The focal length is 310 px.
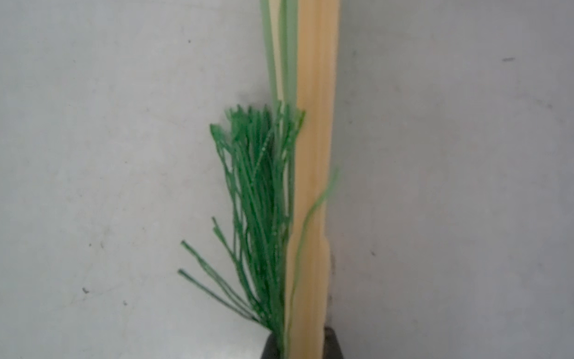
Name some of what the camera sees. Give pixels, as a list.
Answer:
- green-tasselled fan (319,84)

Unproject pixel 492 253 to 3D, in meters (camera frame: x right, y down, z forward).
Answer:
(0.057, 0.019, 0.083)

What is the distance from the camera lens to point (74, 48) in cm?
11.0

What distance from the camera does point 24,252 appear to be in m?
0.122

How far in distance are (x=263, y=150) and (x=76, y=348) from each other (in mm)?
100

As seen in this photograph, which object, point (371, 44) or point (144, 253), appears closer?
point (371, 44)

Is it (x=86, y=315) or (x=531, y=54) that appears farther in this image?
(x=86, y=315)

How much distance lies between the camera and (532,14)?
77mm

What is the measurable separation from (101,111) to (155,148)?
2.4cm

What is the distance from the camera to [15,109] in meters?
0.118

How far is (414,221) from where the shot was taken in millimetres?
88

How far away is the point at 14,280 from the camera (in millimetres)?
124

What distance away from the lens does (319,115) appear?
80 mm

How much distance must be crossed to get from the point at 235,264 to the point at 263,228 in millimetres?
20

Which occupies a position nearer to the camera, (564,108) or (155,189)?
(564,108)

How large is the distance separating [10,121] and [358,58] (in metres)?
0.126

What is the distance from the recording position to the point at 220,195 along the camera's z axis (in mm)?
101

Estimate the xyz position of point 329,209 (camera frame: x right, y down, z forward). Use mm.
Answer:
(13, 8, 93)
